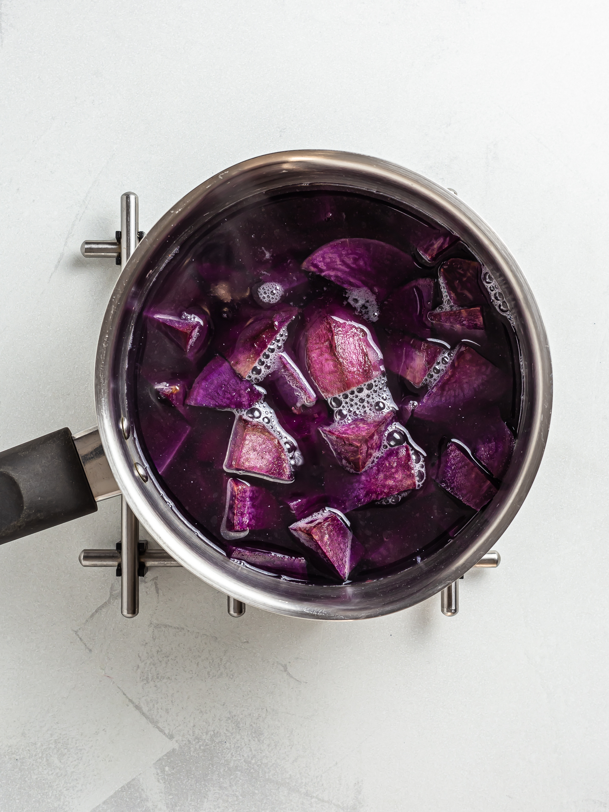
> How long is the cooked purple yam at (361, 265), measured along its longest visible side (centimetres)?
4.4
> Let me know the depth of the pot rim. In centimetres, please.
33.3
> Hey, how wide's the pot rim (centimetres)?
17.9
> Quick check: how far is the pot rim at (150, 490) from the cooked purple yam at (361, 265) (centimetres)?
12.4
